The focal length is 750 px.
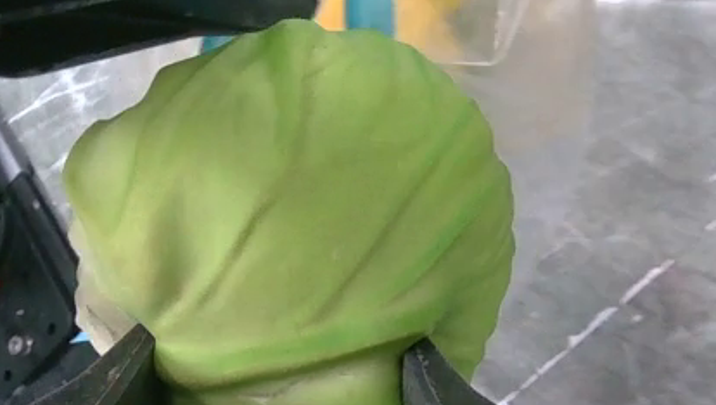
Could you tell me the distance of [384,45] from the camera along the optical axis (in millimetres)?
137

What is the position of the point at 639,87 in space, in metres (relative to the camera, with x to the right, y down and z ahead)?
(0.114, -0.046, 0.315)

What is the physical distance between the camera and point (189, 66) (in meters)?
0.133

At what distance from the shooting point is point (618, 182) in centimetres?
30.9

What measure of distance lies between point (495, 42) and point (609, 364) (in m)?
0.149

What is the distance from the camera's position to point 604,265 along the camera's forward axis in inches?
11.93

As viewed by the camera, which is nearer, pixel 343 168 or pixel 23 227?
pixel 343 168

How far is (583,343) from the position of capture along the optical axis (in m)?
0.298

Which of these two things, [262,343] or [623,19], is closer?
[262,343]

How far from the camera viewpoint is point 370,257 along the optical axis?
0.121 m

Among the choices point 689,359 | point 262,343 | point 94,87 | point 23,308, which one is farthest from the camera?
point 94,87

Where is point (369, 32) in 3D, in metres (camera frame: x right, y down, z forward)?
(0.002, -0.031, 0.140)

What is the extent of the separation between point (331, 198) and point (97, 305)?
4.7 cm

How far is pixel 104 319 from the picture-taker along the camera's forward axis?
0.428 feet

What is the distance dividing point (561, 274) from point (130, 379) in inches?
9.14

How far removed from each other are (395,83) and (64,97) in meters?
0.377

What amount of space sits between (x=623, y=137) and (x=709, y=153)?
32mm

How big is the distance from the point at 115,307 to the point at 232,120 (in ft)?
0.126

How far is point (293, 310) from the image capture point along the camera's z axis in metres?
0.117

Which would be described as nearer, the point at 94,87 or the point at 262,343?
the point at 262,343

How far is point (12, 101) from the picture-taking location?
1.559 ft

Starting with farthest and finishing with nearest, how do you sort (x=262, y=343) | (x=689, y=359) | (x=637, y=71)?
(x=637, y=71), (x=689, y=359), (x=262, y=343)

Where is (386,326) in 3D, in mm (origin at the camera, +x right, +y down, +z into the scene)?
(4, 20, 120)
